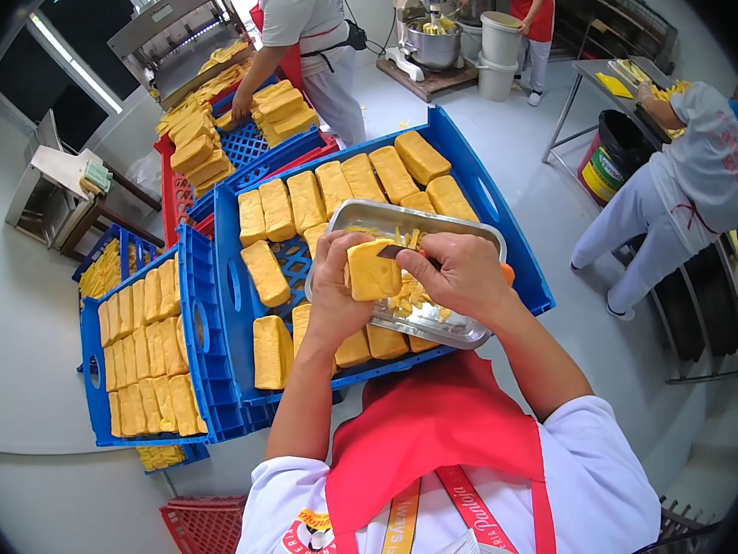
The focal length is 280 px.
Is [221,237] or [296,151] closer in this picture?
[221,237]

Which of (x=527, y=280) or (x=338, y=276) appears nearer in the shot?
(x=338, y=276)

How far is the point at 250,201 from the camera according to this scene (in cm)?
59.5

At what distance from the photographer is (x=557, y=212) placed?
4.864 feet

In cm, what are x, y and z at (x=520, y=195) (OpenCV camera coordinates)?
(98.0, -53.1, 158.6)

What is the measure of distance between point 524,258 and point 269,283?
46.0 centimetres

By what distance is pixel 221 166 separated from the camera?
72.4 centimetres

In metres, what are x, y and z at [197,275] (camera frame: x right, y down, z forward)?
(-0.386, -0.005, 0.558)

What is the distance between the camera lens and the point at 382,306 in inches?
18.42

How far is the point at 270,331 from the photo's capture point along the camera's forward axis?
0.493m

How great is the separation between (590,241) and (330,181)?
141.9cm

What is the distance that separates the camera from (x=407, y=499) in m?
0.196

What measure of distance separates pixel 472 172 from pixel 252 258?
0.478m

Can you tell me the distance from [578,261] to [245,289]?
158.5 cm

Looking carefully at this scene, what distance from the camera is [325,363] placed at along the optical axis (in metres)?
0.327

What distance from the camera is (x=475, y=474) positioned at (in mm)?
205

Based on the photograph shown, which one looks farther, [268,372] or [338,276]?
[268,372]

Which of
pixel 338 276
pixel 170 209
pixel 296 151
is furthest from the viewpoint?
pixel 170 209

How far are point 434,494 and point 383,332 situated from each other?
28.4cm

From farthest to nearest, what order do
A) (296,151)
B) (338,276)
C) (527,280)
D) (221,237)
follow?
(296,151)
(221,237)
(527,280)
(338,276)

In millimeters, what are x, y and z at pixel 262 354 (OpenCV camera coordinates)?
(-197, 142, 484)

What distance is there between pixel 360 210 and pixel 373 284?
24.6 centimetres

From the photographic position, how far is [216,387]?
0.517m
